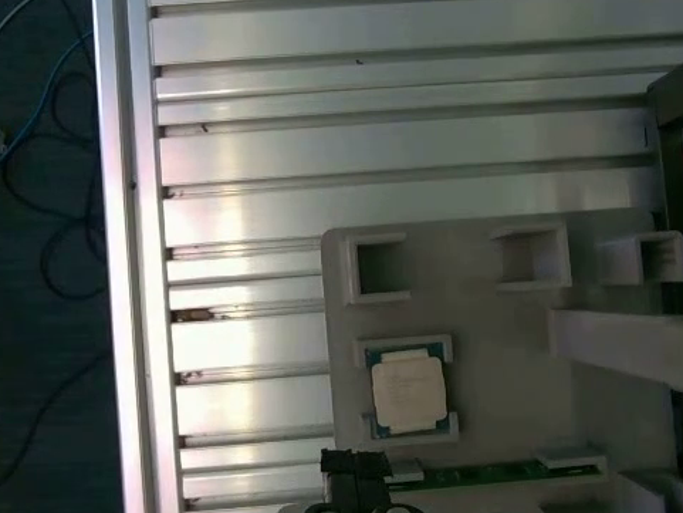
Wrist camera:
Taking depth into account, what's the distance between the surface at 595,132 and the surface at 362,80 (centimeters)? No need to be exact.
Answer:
16 centimetres
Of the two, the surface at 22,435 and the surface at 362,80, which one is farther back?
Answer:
the surface at 22,435
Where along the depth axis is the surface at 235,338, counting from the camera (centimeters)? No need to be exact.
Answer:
35 centimetres
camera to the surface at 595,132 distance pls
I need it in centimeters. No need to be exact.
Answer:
37 centimetres
